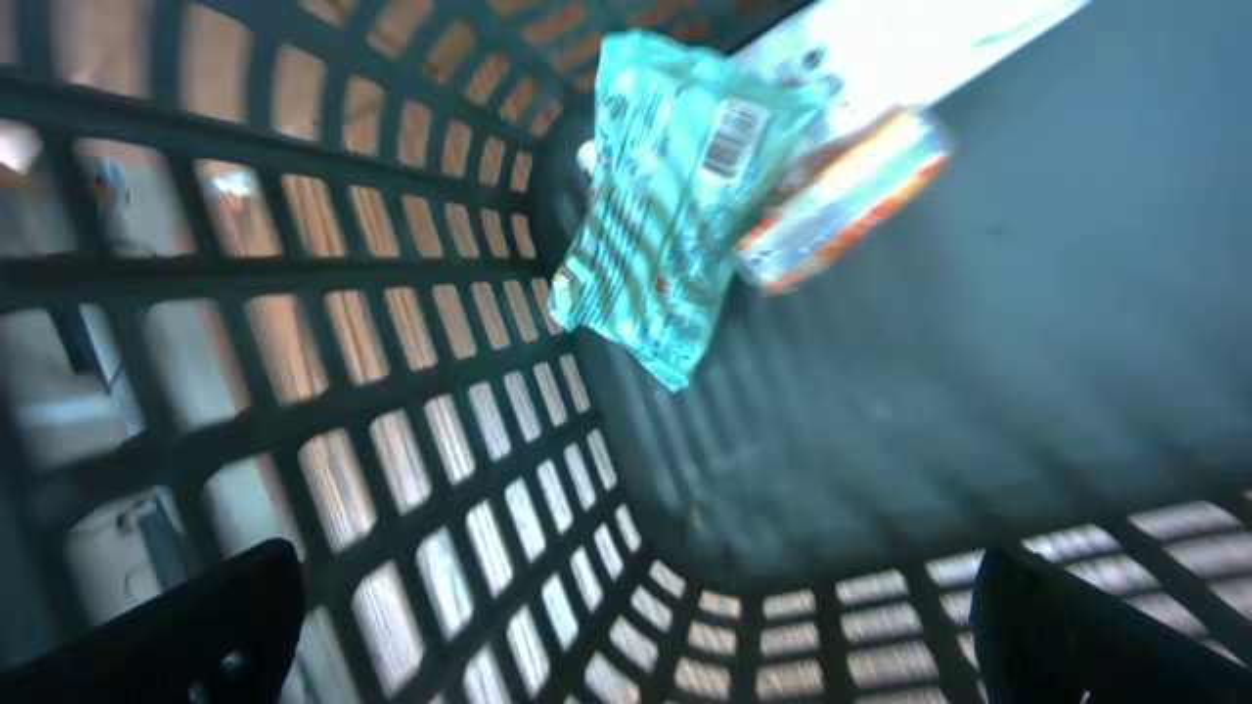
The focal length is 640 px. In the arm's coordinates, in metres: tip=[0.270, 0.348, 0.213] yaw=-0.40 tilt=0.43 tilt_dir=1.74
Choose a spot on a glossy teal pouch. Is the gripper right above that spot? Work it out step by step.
Glossy teal pouch: at (666, 196)
Going straight down, the gripper lands at: (731, 391)
Offset right in the image ≈ -0.022 m
Offset up in the image ≈ 0.078 m
Image right, in the arm's axes = (cos(yaw), sin(yaw)) = (cos(-0.40), sin(-0.40)) = (0.921, -0.389)
Image up, in the arm's axes = (-sin(yaw), cos(yaw)) = (0.389, 0.921)
Move = offset right · image right + offset up · image up = -0.022 · (0.921, -0.389) + 0.078 · (0.389, 0.921) = (0.010, 0.080) m
Goal = tip + move = (0.270, 0.348) + (0.010, 0.080) = (0.280, 0.428) m
Distance to move = √(0.010² + 0.080²) = 0.081 m
Lined up (within 0.02 m)? 0.081 ≥ 0.02, so no
